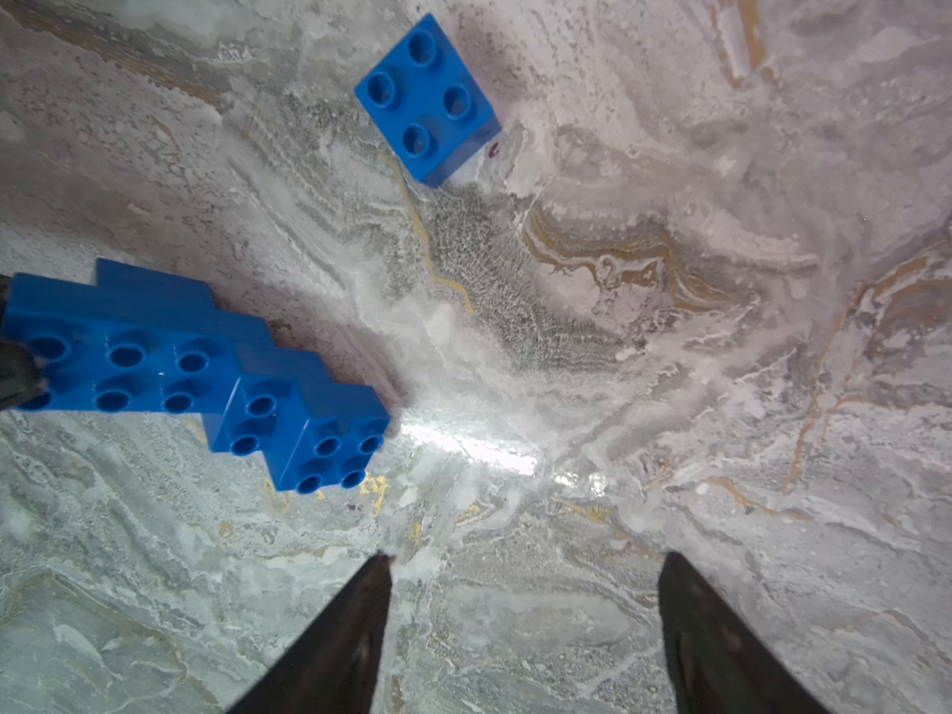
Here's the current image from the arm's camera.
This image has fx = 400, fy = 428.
Is the gripper currently to the right of the small blue brick at 420,95, so that it must move left? -> Yes
How far does the arm still need to advance before the fingertips are even with the small blue brick at 420,95? Tell me briefly. -> Looks like 0.077 meters.
How far above or below the gripper's pointing line does the small blue brick at 420,95 sit in the in-hand camera? Answer in a sentence. -> Move 0.098 meters up.
